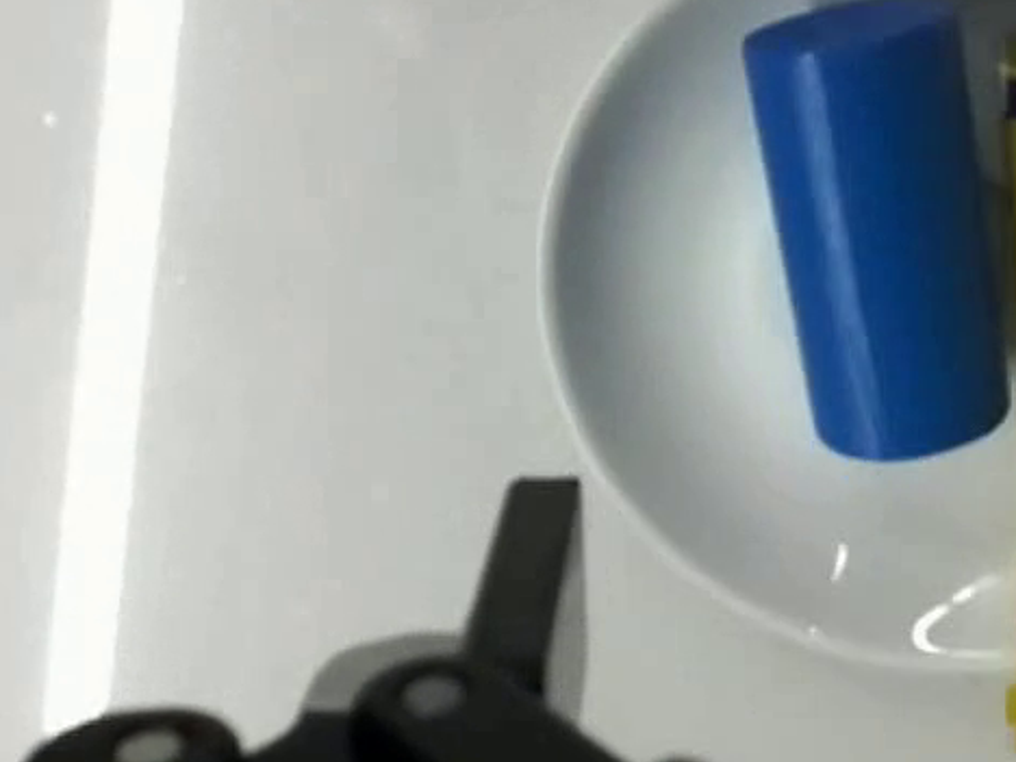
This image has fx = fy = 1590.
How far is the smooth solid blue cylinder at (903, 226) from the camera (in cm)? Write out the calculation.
Actual size ≈ 2.9 cm
Endpoints: (779, 248), (985, 212)
Size in pixels = √((985 - 779)² + (248 - 212)²) = 209 px
Distance = focal length · actual size / size in pixels = 1590 · 2.9 / 209 = 22.1 cm
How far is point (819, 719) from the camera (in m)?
0.285
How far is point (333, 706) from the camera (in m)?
0.117
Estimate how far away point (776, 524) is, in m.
0.266
